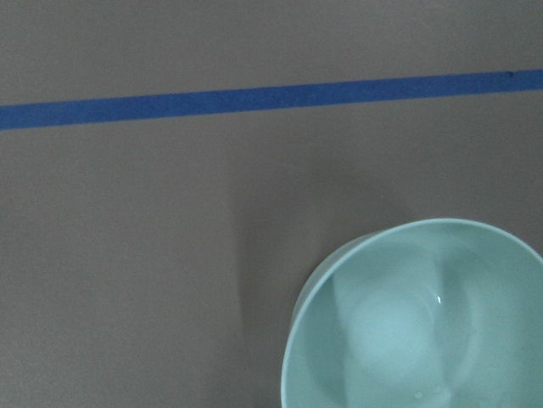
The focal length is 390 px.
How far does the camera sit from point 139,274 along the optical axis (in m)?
0.181

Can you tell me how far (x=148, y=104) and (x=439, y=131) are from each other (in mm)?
138

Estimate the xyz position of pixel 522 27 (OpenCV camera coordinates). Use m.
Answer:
(0.124, -0.088, 0.193)

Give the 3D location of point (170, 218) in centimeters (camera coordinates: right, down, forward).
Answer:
(-4.6, 0.6, 18.0)

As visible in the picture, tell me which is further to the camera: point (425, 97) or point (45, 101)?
point (425, 97)

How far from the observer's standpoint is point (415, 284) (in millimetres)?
194

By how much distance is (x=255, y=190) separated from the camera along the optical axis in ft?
0.603

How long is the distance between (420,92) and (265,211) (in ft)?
0.309

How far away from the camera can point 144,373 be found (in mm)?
185

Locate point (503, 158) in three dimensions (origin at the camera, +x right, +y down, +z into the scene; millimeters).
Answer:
(116, -24, 197)

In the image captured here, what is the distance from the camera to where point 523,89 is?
19.6 centimetres

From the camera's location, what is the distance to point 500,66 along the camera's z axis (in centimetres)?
19.3

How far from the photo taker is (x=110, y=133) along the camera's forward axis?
0.571 feet

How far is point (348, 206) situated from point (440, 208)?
1.87 inches

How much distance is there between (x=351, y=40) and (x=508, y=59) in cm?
8.0

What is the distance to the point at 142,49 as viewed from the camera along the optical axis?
17.3cm

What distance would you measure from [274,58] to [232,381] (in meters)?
0.154

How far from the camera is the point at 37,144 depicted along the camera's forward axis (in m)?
0.171

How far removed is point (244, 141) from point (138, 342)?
105mm
